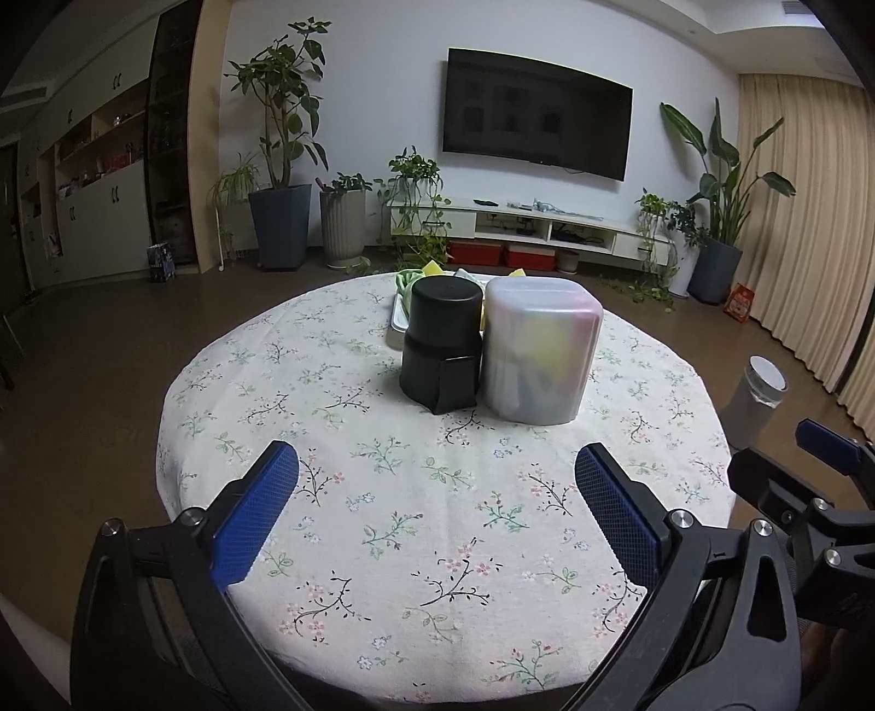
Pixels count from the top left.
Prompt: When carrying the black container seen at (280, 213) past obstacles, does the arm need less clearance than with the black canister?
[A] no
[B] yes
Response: A

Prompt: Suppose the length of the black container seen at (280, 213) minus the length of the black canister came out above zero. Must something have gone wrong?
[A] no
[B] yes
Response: A

